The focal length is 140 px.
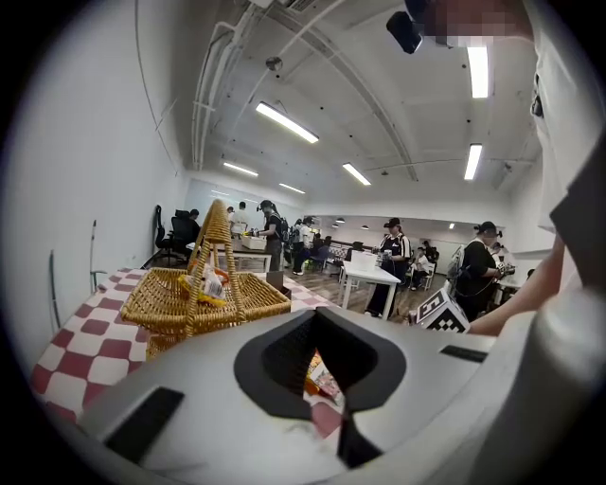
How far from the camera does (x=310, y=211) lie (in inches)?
224.07

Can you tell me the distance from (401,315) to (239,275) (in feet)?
9.036

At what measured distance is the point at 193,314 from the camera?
0.101 m

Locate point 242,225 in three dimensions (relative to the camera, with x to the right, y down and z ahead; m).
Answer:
(-1.801, -0.319, 3.433)

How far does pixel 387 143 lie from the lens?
9.041 feet

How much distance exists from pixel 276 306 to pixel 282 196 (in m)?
6.001

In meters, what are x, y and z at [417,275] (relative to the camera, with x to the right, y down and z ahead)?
(3.177, 1.134, 3.748)

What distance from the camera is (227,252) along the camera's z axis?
132mm

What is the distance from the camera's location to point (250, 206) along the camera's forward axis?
15.852ft

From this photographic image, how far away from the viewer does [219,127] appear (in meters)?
2.900

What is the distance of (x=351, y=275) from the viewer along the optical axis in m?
1.441

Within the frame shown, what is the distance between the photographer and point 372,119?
7.272 ft

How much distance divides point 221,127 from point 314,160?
9.647 ft

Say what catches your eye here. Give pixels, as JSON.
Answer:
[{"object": "packet", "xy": [319, 375]}]

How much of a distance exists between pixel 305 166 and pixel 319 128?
191.8cm

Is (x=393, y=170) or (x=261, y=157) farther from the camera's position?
(x=261, y=157)

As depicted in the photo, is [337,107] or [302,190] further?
[302,190]

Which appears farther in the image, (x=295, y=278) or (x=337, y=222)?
(x=337, y=222)
